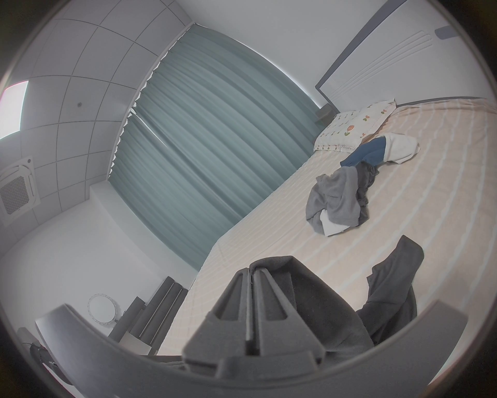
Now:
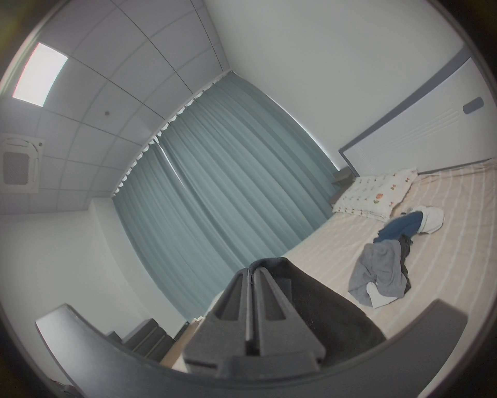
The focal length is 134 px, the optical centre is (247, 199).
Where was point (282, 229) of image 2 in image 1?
[267, 173]
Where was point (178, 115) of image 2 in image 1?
[148, 81]
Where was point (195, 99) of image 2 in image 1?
[161, 60]
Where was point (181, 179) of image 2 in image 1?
[164, 142]
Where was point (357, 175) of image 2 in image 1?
[337, 111]
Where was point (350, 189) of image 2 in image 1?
[329, 126]
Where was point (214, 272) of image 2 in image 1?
[212, 223]
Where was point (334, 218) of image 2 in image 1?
[313, 156]
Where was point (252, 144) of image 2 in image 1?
[226, 93]
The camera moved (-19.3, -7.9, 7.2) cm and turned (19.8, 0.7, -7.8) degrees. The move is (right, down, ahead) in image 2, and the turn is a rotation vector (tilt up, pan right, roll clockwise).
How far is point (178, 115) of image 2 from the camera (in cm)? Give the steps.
Same point in image 1: (148, 81)
Lens distortion: too large to triangulate
Estimated depth ≈ 180.4 cm
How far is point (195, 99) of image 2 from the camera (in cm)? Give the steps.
Same point in image 1: (161, 60)
Lens distortion: too large to triangulate
Estimated depth ≈ 175.7 cm
